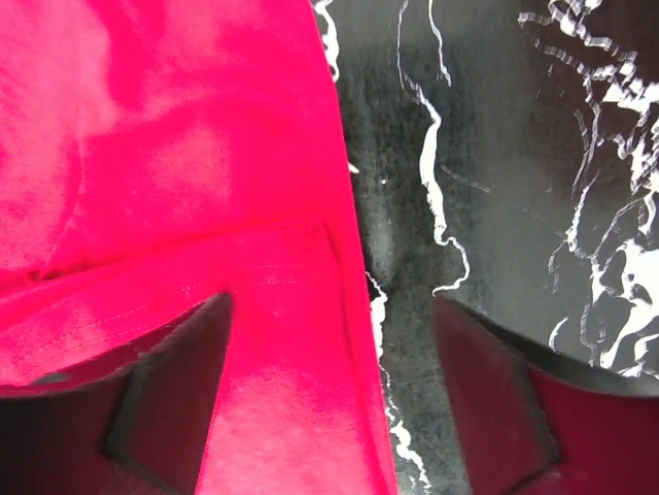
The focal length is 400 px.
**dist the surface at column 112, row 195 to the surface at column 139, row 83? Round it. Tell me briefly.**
My estimate is 4cm.

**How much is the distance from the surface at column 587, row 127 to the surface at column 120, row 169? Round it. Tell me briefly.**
I get 19cm.

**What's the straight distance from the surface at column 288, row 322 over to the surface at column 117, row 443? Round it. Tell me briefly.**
Estimated: 9cm.

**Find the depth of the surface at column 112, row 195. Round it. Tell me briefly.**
Looks like 15cm.

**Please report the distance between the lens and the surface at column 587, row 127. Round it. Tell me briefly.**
About 16cm.

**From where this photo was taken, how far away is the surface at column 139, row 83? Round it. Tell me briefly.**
The camera is 14cm from the surface at column 139, row 83.

